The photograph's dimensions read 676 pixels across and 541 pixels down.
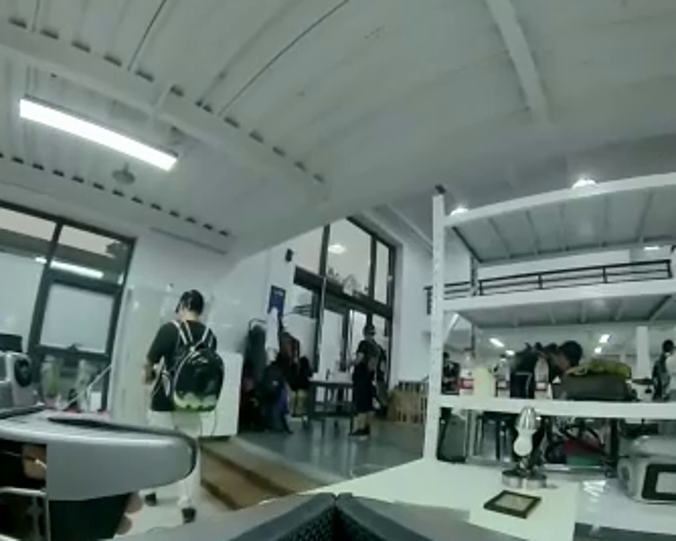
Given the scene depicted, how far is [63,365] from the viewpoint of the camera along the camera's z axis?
2627mm

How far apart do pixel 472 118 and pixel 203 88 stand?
1.838 metres

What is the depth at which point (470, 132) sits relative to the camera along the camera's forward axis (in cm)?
212.9

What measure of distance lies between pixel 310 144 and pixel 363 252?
3994 mm

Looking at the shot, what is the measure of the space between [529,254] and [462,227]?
0.533 meters

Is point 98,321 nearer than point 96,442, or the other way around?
point 96,442

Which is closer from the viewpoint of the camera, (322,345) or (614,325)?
(614,325)

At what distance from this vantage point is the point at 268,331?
397.9cm

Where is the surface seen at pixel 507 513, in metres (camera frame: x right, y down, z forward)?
(0.398, 0.537, 0.503)

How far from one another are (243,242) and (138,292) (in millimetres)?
1523

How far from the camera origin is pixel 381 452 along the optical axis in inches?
112.82

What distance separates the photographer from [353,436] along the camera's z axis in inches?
145.31

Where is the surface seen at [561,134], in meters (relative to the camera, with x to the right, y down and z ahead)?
(1.434, -0.954, 1.742)

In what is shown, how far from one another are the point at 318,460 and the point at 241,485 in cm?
74.9

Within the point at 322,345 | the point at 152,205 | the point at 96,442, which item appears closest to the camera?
the point at 96,442

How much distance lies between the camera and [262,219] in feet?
12.094

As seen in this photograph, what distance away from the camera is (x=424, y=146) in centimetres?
237.8

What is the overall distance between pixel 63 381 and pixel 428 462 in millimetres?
3794

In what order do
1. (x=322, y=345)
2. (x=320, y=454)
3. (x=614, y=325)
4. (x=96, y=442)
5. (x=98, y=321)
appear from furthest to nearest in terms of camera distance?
(x=322, y=345)
(x=98, y=321)
(x=320, y=454)
(x=614, y=325)
(x=96, y=442)

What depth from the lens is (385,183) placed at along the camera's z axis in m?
2.604

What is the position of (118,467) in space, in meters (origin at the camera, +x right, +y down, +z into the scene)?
(-0.105, 0.086, 0.105)

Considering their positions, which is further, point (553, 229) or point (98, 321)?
point (98, 321)

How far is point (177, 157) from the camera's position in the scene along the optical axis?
2.100 meters
